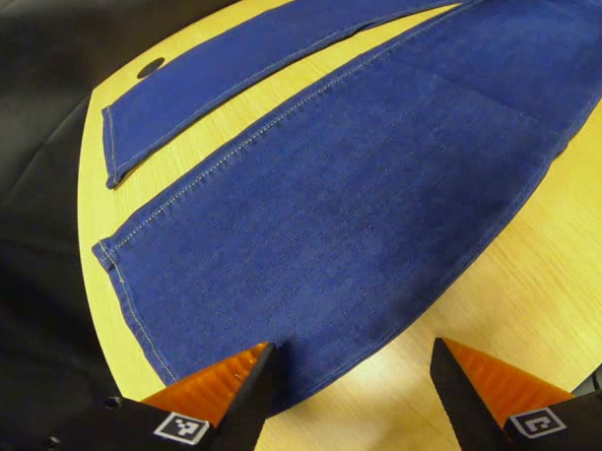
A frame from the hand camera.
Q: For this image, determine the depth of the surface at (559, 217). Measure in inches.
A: 5.4 in.
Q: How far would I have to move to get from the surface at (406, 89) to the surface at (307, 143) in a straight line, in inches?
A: 3.5 in.
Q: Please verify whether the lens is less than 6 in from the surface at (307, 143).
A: No.
